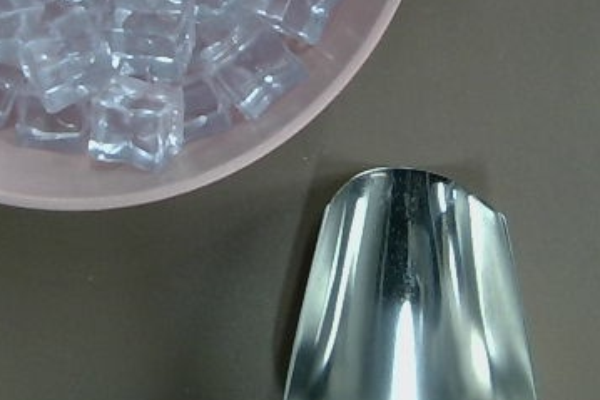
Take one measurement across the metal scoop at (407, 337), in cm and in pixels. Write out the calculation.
Actual size ≈ 9.0 cm
Edge pixels: (296, 337), (525, 337)
Size in the image = 525 - 296 = 229 px
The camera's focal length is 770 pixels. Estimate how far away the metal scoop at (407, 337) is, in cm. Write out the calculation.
Distance from the camera = focal length * actual size / size in the image = 770 * 9.0 / 229 = 30.3 cm
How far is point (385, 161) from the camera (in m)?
0.32
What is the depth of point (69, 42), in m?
0.24
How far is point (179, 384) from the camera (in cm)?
32.0
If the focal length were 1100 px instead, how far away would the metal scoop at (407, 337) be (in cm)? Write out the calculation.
Distance from the camera = focal length * actual size / size in the image = 1100 * 9.0 / 229 = 43.2 cm
